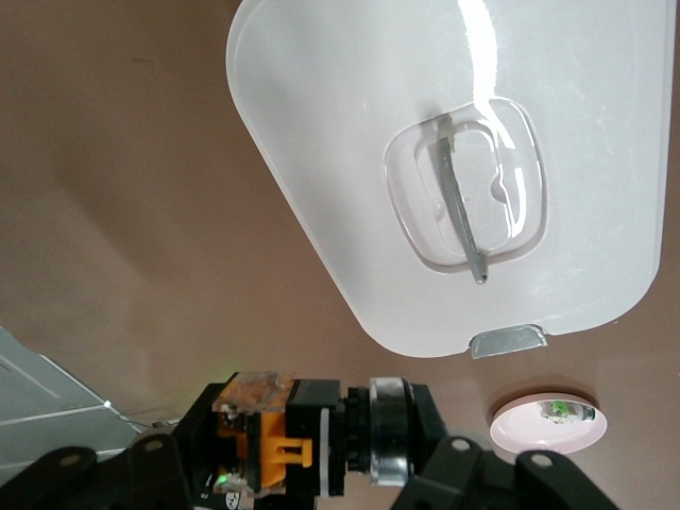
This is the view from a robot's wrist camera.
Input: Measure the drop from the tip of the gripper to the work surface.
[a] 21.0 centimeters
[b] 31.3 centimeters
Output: [b] 31.3 centimeters
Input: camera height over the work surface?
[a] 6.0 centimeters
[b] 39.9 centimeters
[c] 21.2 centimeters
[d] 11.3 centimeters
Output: [b] 39.9 centimeters
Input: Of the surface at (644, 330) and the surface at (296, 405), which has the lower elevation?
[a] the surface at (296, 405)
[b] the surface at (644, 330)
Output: [b] the surface at (644, 330)
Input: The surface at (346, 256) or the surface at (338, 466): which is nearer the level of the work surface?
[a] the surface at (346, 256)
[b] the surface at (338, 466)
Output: [a] the surface at (346, 256)
